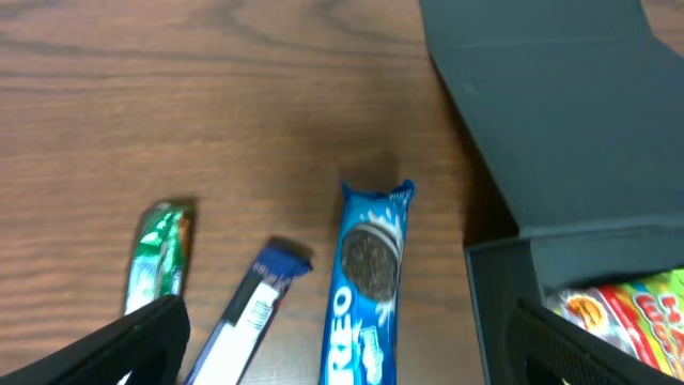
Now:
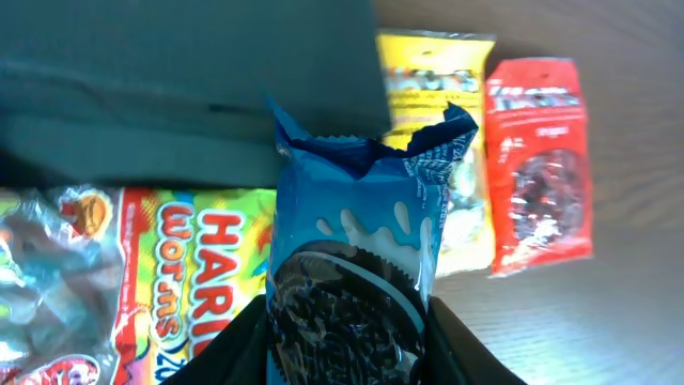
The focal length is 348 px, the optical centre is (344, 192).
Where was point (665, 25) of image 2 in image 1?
out of view
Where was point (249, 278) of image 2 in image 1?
out of view
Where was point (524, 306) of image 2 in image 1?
out of view
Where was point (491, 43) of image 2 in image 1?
out of view
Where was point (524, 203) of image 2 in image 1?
out of view
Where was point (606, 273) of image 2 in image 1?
out of view
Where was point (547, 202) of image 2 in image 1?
out of view
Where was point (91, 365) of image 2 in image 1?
out of view
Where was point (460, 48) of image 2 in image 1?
out of view
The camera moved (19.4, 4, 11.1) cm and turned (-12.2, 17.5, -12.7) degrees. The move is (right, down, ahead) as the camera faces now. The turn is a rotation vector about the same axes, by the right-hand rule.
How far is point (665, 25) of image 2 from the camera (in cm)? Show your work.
In image 1: out of view, so can't triangulate
Depth ≈ 36.4 cm
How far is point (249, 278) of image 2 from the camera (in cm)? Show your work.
In image 1: out of view, so can't triangulate
Depth ≈ 20.1 cm
